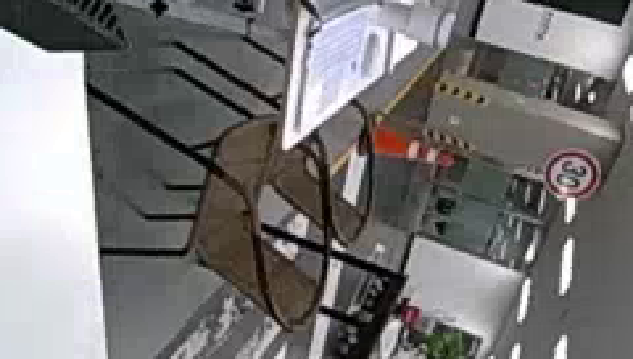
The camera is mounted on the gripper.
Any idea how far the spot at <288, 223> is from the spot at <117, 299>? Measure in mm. 1692 millimetres
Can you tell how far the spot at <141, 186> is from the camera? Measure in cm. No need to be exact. 203 centimetres
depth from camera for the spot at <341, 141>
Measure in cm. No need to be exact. 448 centimetres
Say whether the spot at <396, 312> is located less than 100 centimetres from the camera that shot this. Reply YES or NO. NO
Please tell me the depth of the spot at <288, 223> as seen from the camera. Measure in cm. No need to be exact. 370 centimetres
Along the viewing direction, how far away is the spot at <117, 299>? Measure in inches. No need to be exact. 83 inches
